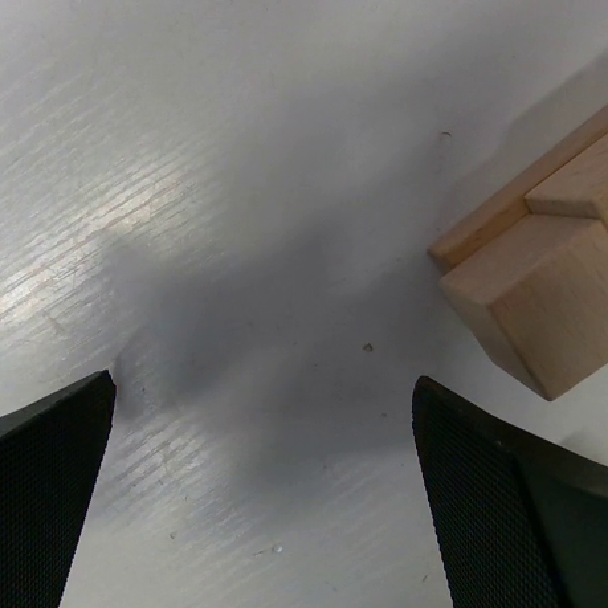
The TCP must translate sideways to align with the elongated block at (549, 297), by 2.5 inches right.
